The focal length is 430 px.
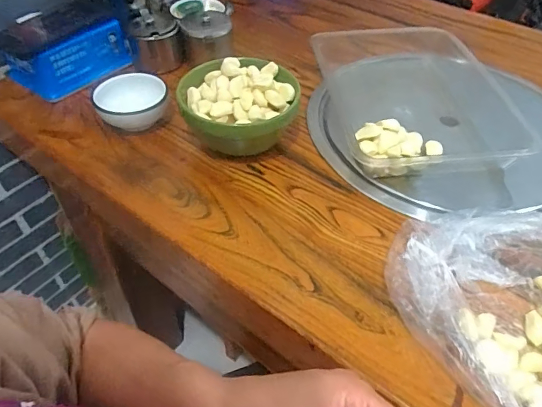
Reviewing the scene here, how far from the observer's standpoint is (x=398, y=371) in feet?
1.231

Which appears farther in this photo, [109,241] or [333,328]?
[109,241]

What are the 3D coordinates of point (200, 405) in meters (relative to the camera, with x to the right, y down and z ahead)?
(-0.042, 0.120, 0.254)

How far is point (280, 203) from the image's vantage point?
1.680ft

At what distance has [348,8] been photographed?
88.8 centimetres

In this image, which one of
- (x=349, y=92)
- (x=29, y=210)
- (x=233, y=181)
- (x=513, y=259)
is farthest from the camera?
(x=29, y=210)

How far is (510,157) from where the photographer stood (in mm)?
537

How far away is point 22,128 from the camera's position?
0.604m

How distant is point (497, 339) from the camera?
385mm

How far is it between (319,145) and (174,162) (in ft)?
0.653

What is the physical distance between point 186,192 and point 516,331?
376 millimetres

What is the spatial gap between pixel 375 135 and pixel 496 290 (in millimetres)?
217

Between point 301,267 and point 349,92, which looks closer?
point 301,267

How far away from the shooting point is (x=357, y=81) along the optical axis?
0.690m

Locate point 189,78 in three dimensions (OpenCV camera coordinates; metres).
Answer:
(-0.105, -0.162, 0.552)

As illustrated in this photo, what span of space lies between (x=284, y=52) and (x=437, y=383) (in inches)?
23.73

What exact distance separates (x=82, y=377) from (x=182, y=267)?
0.588 ft

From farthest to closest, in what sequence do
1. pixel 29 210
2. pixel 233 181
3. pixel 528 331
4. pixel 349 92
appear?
pixel 29 210 > pixel 349 92 > pixel 233 181 > pixel 528 331

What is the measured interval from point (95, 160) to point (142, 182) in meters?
0.090

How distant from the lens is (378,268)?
1.460 ft

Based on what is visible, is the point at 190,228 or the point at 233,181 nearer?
the point at 190,228

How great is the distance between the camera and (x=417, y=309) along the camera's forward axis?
39.2 cm

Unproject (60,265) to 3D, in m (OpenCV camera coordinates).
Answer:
(-0.472, 0.139, 0.959)
